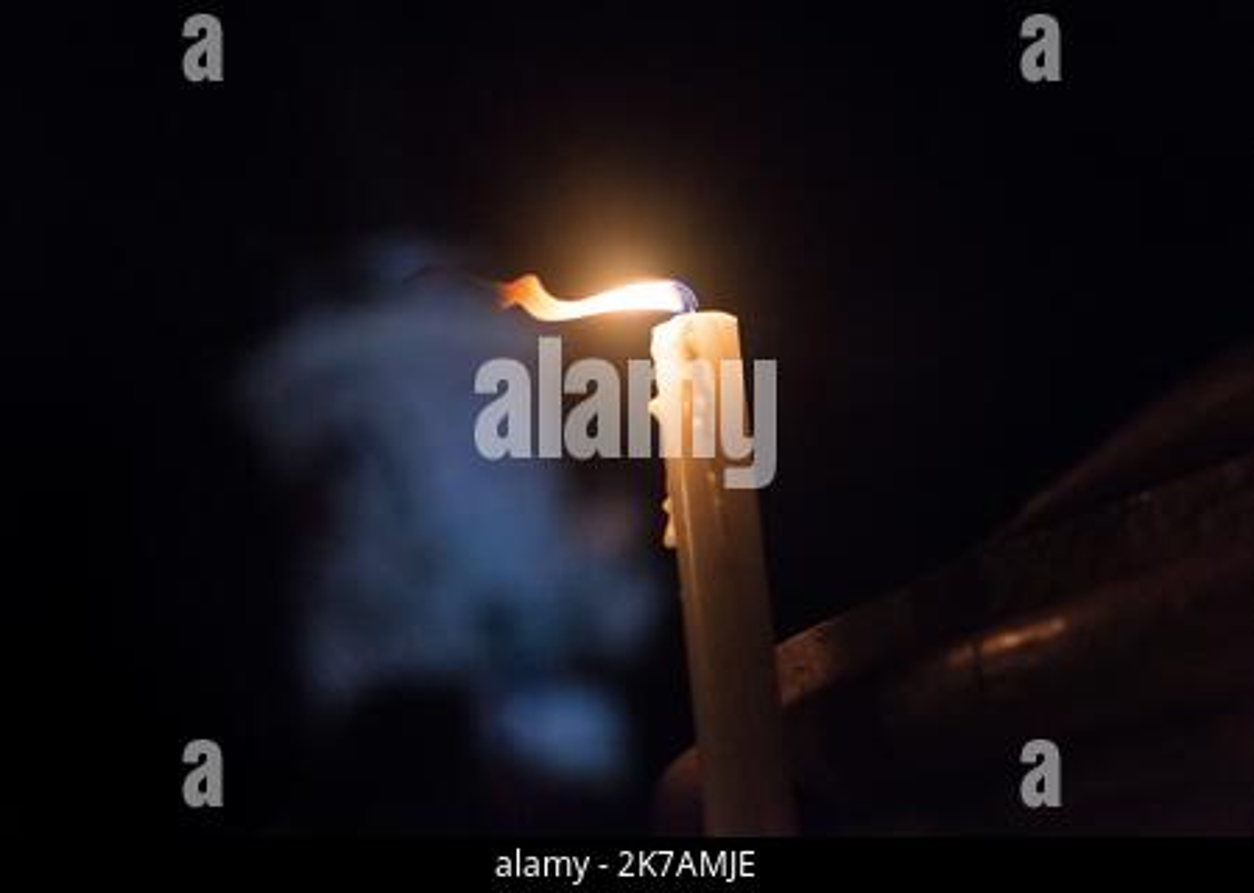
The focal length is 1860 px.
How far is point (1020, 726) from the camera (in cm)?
54.6
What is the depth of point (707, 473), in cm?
43.3
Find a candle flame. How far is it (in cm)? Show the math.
Position in the image: (599, 302)
Endpoints: (504, 299), (694, 297)
Apparent size = √((694 − 504)² + (299 − 297)²) = 190 px
Physical size ≈ 4.6 cm
Distance = focal length × physical size / apparent size = 1860 × 4.6 / 190 = 45.0 cm
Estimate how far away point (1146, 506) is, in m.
0.575
